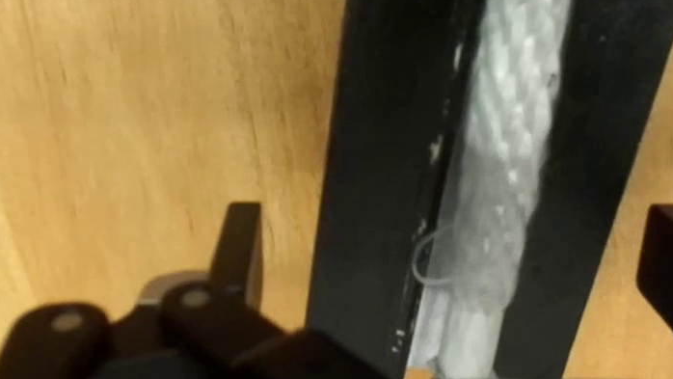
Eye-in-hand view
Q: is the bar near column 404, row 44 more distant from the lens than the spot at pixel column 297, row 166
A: no
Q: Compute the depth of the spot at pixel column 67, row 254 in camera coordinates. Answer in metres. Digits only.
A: 0.241
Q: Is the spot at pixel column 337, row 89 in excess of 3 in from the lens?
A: yes
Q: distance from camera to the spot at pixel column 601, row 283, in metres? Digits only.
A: 0.242
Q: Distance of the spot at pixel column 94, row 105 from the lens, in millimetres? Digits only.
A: 215
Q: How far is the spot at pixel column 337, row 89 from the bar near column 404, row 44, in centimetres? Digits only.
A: 1.7
